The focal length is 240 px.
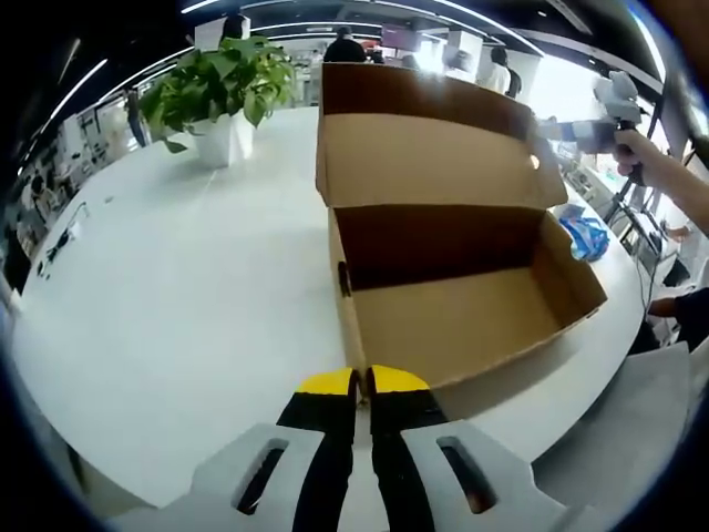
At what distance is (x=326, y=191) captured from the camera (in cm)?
20.2

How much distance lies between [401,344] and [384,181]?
16.2 cm

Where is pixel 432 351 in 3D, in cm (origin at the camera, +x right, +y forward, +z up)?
(6.7, 20.8, -8.5)

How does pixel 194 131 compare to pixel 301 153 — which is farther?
pixel 301 153

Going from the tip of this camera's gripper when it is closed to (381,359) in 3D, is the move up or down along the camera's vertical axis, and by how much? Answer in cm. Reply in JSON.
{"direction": "down", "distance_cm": 3.7}

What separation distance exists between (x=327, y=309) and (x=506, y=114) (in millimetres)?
352

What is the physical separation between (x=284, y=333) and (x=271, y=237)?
0.453ft

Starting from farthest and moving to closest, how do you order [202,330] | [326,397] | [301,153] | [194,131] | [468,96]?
1. [301,153]
2. [194,131]
3. [468,96]
4. [202,330]
5. [326,397]

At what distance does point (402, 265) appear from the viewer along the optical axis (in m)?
0.26

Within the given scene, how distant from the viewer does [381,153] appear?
0.749ft

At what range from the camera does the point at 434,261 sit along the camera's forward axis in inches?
10.39

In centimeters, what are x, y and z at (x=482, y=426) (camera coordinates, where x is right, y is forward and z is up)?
(11.2, 15.9, -15.2)

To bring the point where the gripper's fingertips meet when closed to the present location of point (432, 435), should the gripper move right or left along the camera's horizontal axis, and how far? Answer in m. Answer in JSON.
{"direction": "right", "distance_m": 0.024}

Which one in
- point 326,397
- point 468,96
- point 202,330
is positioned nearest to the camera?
point 326,397

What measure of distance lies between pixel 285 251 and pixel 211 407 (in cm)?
20.1

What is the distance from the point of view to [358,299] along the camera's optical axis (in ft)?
0.79

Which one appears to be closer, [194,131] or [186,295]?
[186,295]

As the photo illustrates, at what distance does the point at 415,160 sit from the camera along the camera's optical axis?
235 millimetres

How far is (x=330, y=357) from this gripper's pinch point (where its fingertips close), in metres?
0.09

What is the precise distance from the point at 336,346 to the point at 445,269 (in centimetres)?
16.0

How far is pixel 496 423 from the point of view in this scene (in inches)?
6.23

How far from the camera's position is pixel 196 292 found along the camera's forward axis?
227 millimetres

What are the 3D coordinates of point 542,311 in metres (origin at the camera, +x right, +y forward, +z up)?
(0.243, 0.244, -0.065)

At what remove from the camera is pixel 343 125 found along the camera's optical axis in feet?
0.73

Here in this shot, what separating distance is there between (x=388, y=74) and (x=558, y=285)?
1.108 ft

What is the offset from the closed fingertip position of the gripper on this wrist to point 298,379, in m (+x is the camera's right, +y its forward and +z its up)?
(-0.054, 0.059, -0.052)

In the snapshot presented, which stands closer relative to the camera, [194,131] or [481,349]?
[481,349]
